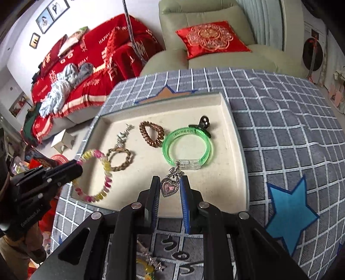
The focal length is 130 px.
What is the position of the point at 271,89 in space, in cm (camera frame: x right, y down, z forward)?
(26.1, -14.6, 23.7)

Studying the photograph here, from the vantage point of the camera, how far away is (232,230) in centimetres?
6.2

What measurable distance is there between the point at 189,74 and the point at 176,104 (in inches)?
6.53

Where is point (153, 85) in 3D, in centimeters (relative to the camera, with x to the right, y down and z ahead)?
(-4.7, -18.6, 36.8)

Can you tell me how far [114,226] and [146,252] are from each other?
12.9 cm

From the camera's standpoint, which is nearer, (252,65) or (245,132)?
(245,132)

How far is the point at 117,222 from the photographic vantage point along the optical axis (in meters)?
0.063

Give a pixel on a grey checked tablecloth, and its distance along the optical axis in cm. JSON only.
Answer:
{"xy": [280, 134], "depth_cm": 17.9}

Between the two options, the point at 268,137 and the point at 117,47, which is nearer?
the point at 268,137

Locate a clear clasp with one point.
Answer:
[190,164]

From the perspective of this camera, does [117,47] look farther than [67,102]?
No

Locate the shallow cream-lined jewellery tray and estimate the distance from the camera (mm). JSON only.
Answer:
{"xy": [234, 129], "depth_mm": 179}

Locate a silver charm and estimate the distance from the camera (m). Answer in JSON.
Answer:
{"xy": [122, 137], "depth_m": 0.270}

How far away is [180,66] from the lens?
582mm

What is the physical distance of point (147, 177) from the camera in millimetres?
208

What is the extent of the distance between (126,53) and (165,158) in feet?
2.650

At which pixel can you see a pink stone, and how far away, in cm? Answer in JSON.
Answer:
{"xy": [170, 188], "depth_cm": 12.7}

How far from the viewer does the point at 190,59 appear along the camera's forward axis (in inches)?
25.76

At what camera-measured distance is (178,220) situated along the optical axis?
0.534 ft

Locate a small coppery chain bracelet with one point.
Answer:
(151, 135)

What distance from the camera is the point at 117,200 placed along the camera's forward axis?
0.653 feet

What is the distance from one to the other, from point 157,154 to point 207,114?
4.86 inches

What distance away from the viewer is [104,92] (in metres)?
0.875
